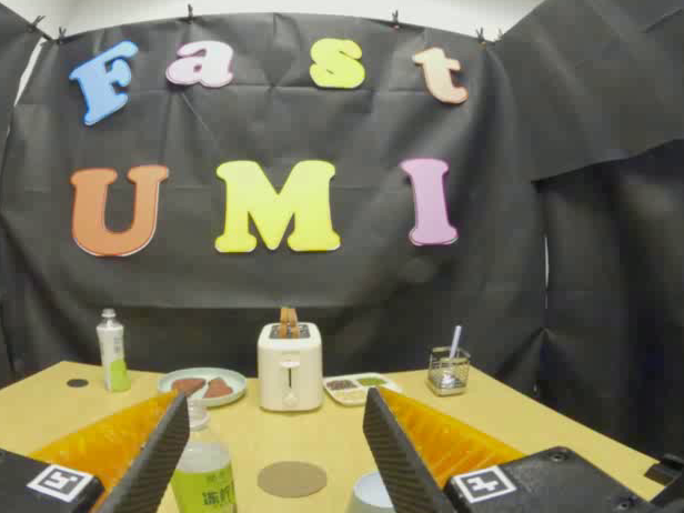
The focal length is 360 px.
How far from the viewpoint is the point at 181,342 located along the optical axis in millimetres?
901

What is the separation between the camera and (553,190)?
42.00 inches

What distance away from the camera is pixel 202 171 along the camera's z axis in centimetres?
96.2

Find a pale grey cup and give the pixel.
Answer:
(371,509)

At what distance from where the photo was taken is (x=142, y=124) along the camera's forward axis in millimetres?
927

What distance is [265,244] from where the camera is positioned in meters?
0.980

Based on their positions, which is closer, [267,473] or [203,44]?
[267,473]

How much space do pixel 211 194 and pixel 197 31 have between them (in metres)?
0.772

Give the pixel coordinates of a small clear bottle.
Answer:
(207, 489)

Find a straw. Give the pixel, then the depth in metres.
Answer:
[455, 342], 0.798 metres

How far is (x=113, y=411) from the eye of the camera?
1.738ft

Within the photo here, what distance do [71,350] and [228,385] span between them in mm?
557

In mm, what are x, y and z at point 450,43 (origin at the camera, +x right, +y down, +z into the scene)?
(499, -999, 1184)

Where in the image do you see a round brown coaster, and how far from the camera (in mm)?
[292,478], 396 mm

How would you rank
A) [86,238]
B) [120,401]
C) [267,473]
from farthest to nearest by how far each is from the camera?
[86,238]
[120,401]
[267,473]

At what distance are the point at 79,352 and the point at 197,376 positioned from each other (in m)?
0.437

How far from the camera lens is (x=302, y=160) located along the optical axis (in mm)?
1026

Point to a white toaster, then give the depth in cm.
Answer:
(290, 364), 63.5 cm

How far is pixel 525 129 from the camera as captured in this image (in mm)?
1137

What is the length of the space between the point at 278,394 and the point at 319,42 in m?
1.270

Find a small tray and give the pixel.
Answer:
(359, 388)

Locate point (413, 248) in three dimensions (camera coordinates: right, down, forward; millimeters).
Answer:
(215, -28, 1056)

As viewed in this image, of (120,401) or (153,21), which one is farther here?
(153,21)
